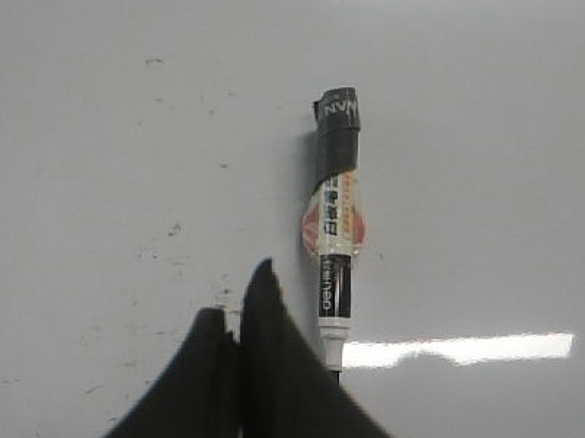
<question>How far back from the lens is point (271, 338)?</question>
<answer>Its depth is about 10.4 centimeters.</answer>
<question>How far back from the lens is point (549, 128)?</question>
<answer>Its depth is about 36.4 centimeters.</answer>
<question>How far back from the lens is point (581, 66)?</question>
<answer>Its depth is about 37.1 centimeters.</answer>
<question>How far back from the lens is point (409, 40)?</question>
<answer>Its depth is about 37.4 centimeters.</answer>
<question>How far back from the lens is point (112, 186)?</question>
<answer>Its depth is about 35.7 centimeters.</answer>
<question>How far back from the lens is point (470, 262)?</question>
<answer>Its depth is about 35.0 centimeters.</answer>
